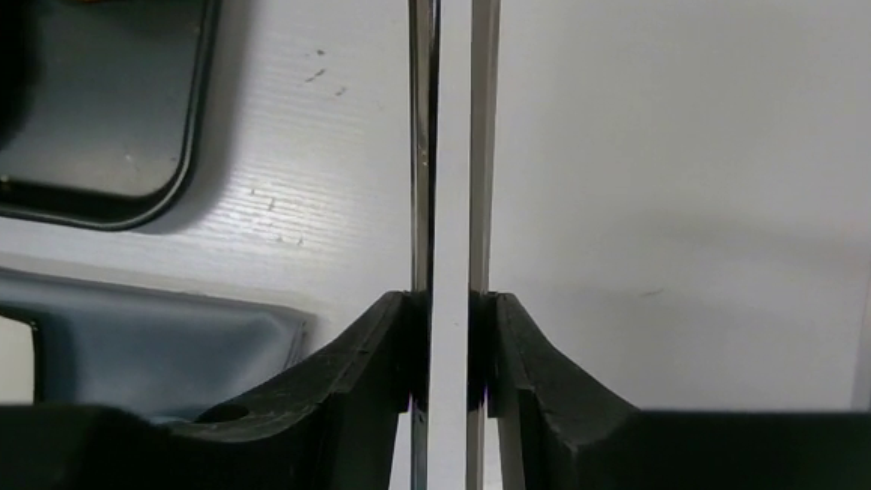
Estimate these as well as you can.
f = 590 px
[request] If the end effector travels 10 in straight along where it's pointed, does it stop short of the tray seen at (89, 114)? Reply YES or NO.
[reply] NO
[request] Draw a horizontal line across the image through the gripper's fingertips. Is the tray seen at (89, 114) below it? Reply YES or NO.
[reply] NO
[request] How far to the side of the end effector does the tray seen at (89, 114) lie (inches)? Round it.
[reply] 7 left
